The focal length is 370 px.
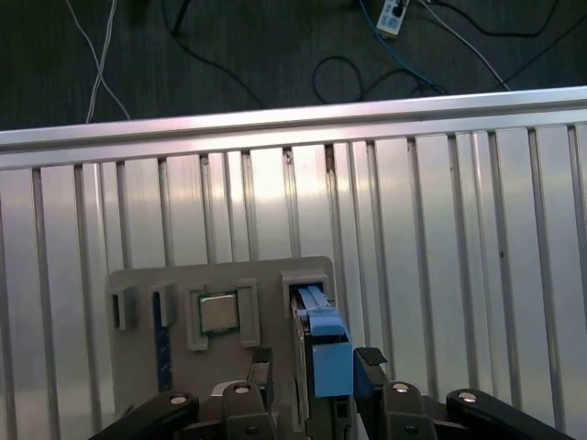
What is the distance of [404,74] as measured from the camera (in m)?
1.20

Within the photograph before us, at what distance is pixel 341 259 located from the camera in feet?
1.14

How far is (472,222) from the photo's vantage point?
1.152 feet

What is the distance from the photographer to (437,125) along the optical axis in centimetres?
35.0

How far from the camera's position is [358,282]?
347mm

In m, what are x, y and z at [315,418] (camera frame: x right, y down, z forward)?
(0.012, 0.101, 0.188)

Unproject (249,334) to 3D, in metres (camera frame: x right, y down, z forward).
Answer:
(-0.037, 0.099, 0.326)

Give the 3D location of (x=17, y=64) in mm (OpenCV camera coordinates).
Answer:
(-899, -525, 1184)

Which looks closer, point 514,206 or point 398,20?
point 514,206

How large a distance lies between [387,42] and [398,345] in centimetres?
113.6

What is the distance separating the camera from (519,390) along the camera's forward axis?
0.35 metres

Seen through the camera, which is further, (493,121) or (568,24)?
(568,24)

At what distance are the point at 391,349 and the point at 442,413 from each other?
249 millimetres

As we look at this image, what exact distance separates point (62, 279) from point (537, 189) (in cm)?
46.6

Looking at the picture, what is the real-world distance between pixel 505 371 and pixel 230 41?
1.19 meters

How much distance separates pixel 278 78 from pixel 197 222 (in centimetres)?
96.6

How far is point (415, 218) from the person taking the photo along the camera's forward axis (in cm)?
35.2

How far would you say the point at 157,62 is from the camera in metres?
1.18

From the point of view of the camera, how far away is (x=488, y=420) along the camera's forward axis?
0.323 ft

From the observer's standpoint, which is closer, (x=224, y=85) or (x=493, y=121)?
(x=493, y=121)

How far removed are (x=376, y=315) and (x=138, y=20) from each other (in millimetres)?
1269
